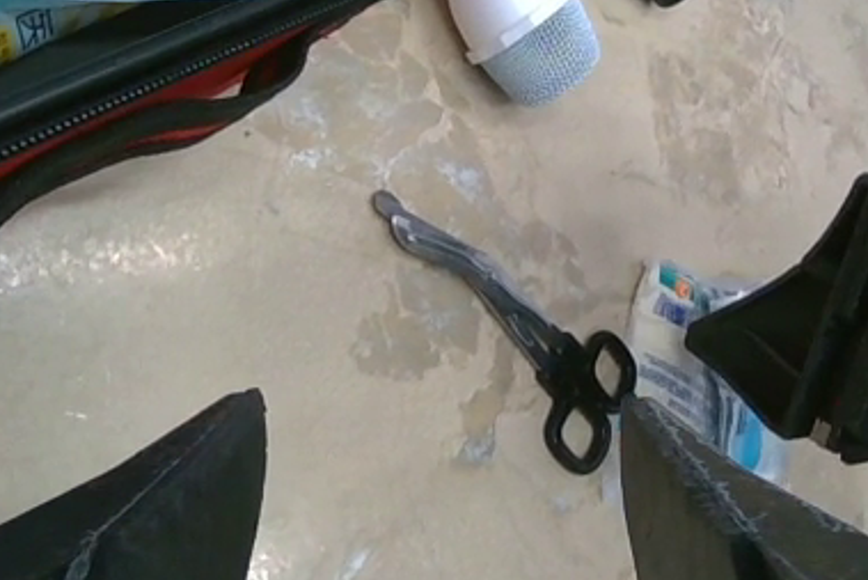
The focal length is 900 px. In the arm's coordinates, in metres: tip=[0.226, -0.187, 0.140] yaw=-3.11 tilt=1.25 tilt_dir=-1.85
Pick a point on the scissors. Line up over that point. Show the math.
Scissors: at (569, 363)
Going straight down, the gripper lands at: (129, 457)
Gap right in the image: about 0.174 m
Gap up in the image: about 0.047 m
Image right, in the arm's axes = (cos(yaw), sin(yaw)) = (cos(-3.11), sin(-3.11)) = (-1.000, -0.032)
Image up, in the arm's axes = (-sin(yaw), cos(yaw)) = (0.032, -1.000)
Move = gap right * image right + gap up * image up = 0.174 * (-1.000, -0.032) + 0.047 * (0.032, -1.000) = (-0.172, -0.053) m
Target = tip + move = (0.226, -0.187) + (-0.172, -0.053) = (0.054, -0.240) m
Distance to move = sqrt((-0.172)^2 + (-0.053)^2) = 0.180 m
Lined up to begin with (within 0.02 m)? 0.180 >= 0.02, so no
